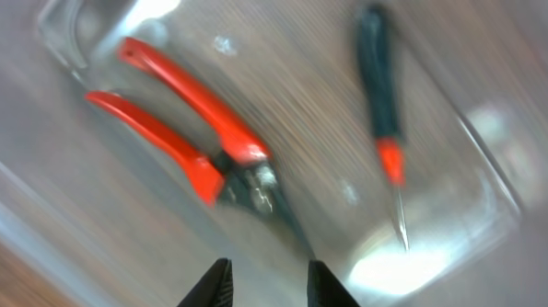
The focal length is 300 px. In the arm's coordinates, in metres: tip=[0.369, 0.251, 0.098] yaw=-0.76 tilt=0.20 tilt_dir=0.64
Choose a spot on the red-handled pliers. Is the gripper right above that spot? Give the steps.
Red-handled pliers: at (233, 178)
Spot straight below the gripper: (266, 188)
Gap right in the picture ≈ -0.020 m
Gap up in the picture ≈ 0.008 m
Picture right, in the arm's axes = (cos(yaw), sin(yaw)) = (cos(-0.76), sin(-0.76)) = (0.725, -0.689)
Picture up, in the arm's axes = (-sin(yaw), cos(yaw)) = (0.689, 0.725)
Move = gap right * picture right + gap up * picture up = -0.020 * (0.725, -0.689) + 0.008 * (0.689, 0.725) = (-0.009, 0.020) m
New position = tip + move = (0.369, 0.251) + (-0.009, 0.020) = (0.360, 0.271) m
Length of the move = sqrt((-0.009)^2 + 0.020^2) = 0.022 m
Lined up (within 0.02 m)? 0.022 >= 0.02, so no
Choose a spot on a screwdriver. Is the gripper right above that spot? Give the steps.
Screwdriver: at (375, 63)
Spot straight below the gripper: (266, 188)
Gap right in the picture ≈ 0.062 m
Gap up in the picture ≈ 0.073 m
Picture right, in the arm's axes = (cos(yaw), sin(yaw)) = (cos(-0.76), sin(-0.76)) = (0.725, -0.689)
Picture up, in the arm's axes = (-sin(yaw), cos(yaw)) = (0.689, 0.725)
Move = gap right * picture right + gap up * picture up = 0.062 * (0.725, -0.689) + 0.073 * (0.689, 0.725) = (0.095, 0.010) m
New position = tip + move = (0.369, 0.251) + (0.095, 0.010) = (0.464, 0.261) m
Length of the move = sqrt(0.095^2 + 0.010^2) = 0.096 m
Lined up (within 0.02 m)? 0.096 >= 0.02, so no
